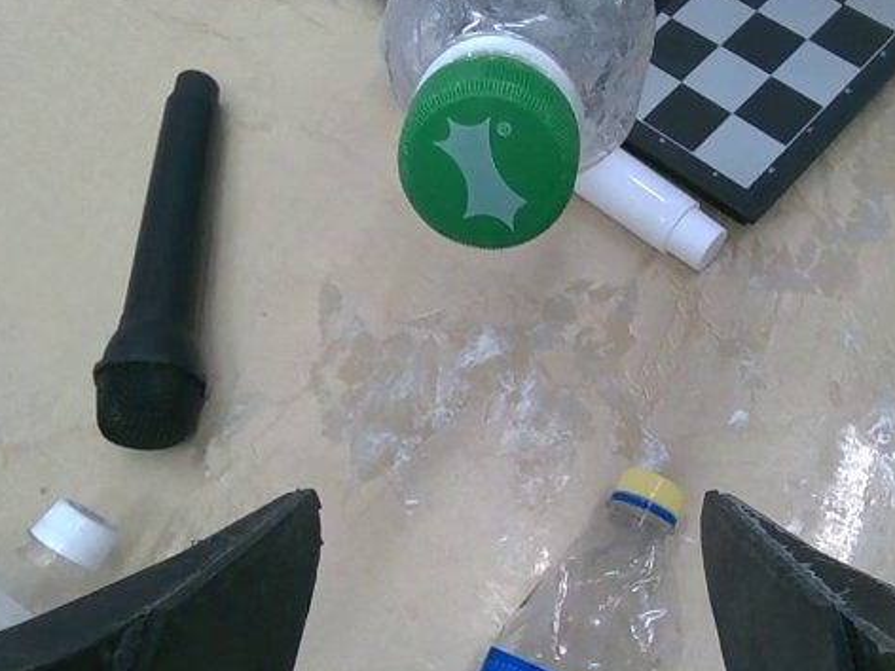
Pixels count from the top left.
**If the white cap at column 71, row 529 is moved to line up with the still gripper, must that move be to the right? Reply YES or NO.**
YES

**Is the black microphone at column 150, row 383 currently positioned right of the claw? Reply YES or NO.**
NO

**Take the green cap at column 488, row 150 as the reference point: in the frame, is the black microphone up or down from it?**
down

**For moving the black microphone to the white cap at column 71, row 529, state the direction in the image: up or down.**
down

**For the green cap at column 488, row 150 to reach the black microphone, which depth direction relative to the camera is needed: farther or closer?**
farther

